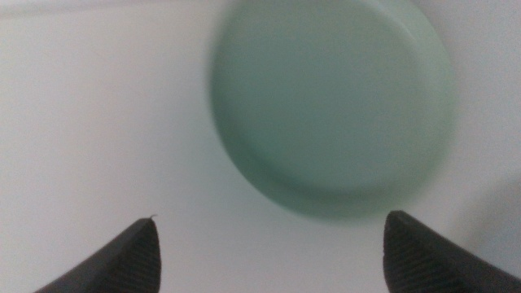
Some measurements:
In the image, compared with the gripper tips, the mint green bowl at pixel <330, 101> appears higher.
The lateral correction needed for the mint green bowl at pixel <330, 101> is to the right.
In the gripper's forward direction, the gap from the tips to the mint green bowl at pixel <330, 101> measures 181 millimetres.
